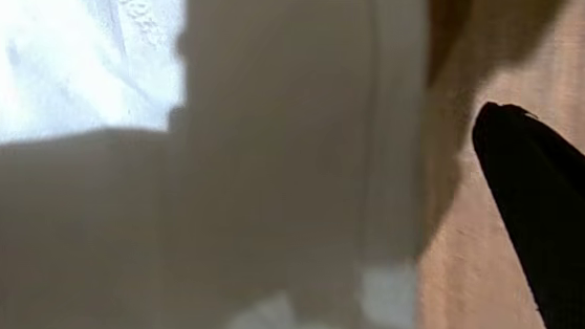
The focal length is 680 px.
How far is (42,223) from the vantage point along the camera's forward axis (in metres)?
0.103

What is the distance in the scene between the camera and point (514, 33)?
17.9 centimetres

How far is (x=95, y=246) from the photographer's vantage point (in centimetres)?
10.7

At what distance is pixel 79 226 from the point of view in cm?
10.5
